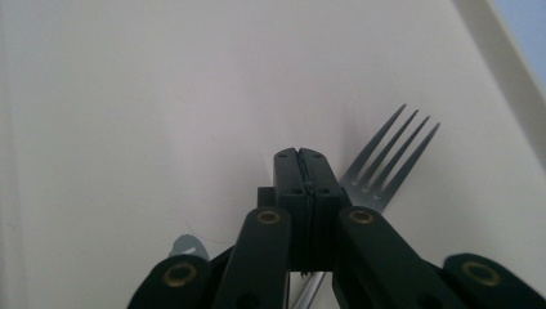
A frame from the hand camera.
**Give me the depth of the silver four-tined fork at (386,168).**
Roughly 0.134 m.

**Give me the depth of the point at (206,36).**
Roughly 0.155 m.

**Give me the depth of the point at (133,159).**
Roughly 0.137 m.

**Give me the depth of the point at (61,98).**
Roughly 0.144 m.

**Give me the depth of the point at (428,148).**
Roughly 0.140 m.

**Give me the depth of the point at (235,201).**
Roughly 0.133 m.

